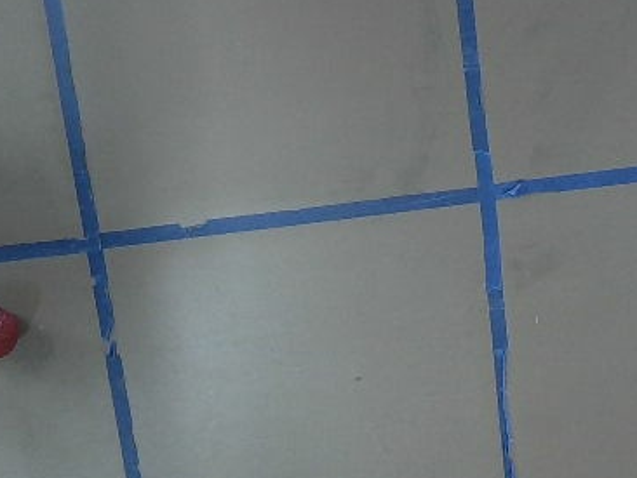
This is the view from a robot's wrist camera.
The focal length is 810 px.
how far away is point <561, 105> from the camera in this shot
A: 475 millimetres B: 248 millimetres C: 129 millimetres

A

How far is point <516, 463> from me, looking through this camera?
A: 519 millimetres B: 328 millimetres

A

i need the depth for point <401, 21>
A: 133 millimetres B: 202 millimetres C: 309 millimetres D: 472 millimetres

D

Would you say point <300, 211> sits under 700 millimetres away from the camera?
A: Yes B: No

A

